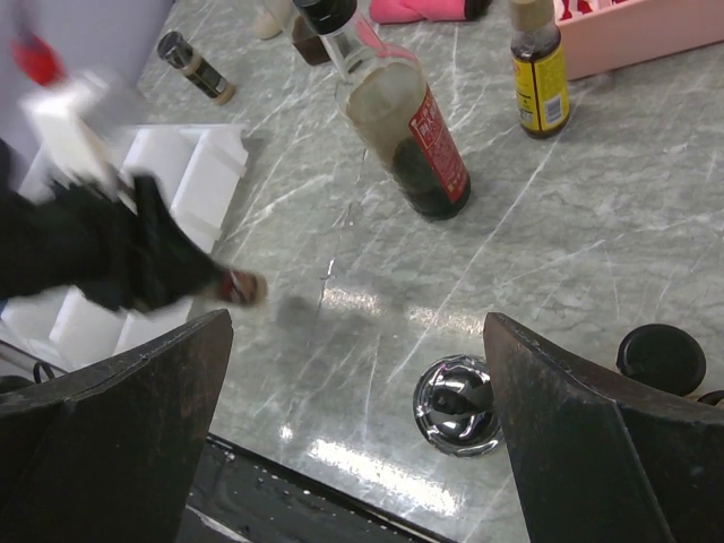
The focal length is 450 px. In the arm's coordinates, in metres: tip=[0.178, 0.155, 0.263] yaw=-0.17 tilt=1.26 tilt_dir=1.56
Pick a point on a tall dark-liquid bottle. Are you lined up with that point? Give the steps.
Tall dark-liquid bottle: pixel (386, 98)
Going straight down, the gripper lands at: (465, 374)
Error right in the picture ~ -0.027 m
Error up in the picture ~ 0.173 m
Picture right, in the arm's axes = (cos(yaw), sin(yaw)) = (cos(-0.17), sin(-0.17)) = (0.986, -0.169)
Picture up, in the arm's axes = (-sin(yaw), cos(yaw)) = (0.169, 0.986)
Move = error right * picture right + error up * picture up = -0.027 * (0.986, -0.169) + 0.173 * (0.169, 0.986) = (0.003, 0.175) m
New position = tip + move = (0.178, 0.155) + (0.003, 0.175) = (0.181, 0.330) m
Length of the move = sqrt(0.003**2 + 0.175**2) = 0.175 m
Lined up (within 0.02 m)? 0.175 >= 0.02, so no
